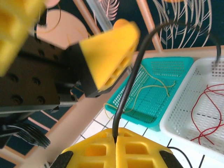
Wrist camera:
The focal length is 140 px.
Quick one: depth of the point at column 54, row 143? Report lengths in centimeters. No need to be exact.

It's roughly 70cm from the lens.

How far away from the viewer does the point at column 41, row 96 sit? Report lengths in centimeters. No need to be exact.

Its depth is about 10cm.

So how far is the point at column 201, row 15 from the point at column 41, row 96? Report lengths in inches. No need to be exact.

Close to 23in.

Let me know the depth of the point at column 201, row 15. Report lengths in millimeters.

Maybe 479mm.

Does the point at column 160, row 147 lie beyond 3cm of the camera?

yes

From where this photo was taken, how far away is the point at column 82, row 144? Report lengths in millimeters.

About 70mm from the camera.

